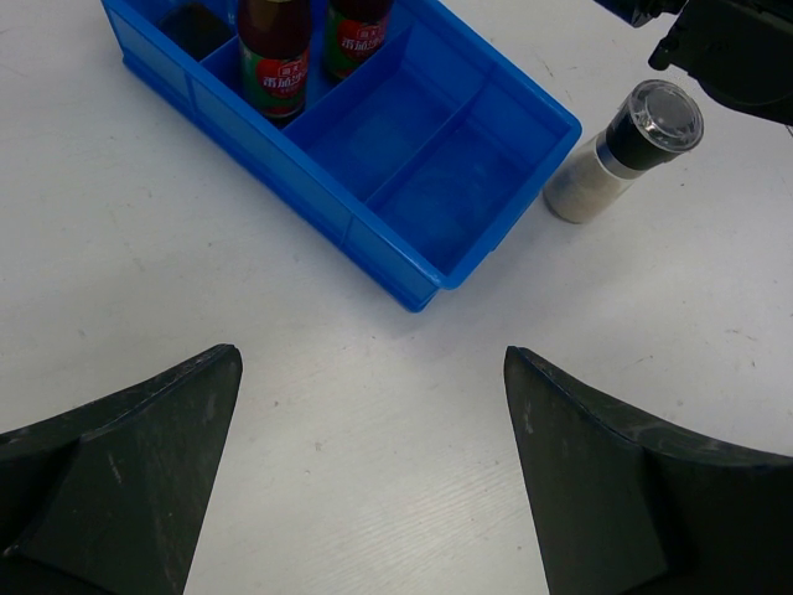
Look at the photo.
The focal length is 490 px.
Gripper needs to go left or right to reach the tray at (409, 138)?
I'm going with right.
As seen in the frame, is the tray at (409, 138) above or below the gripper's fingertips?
The tray at (409, 138) appears above the gripper's fingertips in the frame.
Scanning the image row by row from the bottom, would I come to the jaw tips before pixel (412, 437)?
No.
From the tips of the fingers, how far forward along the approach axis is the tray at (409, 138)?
0.325 m in the pointing direction.
